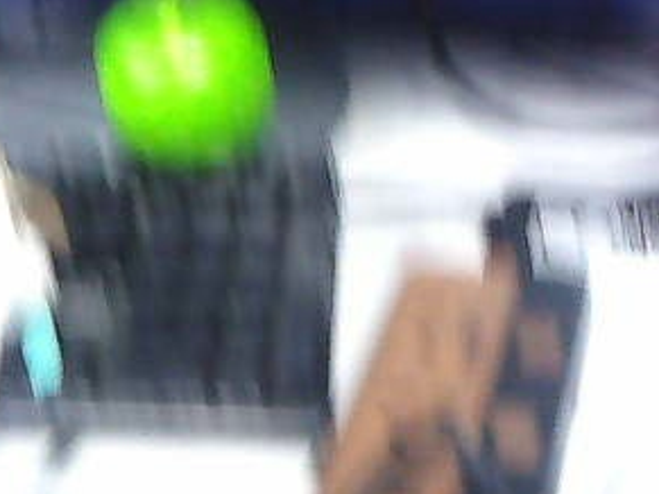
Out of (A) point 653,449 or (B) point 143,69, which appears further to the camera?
(B) point 143,69

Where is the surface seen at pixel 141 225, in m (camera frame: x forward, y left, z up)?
(0.419, 0.077, 0.009)

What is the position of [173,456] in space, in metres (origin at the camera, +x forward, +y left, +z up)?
(0.378, 0.057, -0.077)

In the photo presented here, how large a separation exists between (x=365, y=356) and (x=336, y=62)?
25.1 centimetres

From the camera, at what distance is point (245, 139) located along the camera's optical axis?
0.466 m

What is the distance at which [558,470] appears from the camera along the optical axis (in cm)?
33.1

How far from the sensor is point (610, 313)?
0.427m

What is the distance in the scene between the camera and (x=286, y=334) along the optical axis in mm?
373

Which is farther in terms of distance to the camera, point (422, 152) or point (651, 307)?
point (422, 152)

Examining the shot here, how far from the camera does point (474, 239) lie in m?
0.469

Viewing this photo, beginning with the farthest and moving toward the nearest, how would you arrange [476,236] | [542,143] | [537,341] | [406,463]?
1. [542,143]
2. [476,236]
3. [537,341]
4. [406,463]

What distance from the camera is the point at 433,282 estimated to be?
15.85 inches

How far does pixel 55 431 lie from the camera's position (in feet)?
1.177

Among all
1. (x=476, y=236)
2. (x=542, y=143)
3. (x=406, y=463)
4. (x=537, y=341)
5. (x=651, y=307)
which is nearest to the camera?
(x=406, y=463)

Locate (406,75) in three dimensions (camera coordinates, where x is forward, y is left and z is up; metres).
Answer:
(0.576, -0.042, 0.095)

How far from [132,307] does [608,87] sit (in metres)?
0.294

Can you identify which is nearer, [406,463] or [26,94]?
[406,463]

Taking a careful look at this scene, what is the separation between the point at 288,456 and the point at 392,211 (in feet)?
0.474

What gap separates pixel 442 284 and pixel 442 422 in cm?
6.9

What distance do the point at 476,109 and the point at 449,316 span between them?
0.617ft

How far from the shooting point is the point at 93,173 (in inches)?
17.48

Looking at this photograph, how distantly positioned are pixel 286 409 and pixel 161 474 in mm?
55

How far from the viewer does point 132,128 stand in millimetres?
449
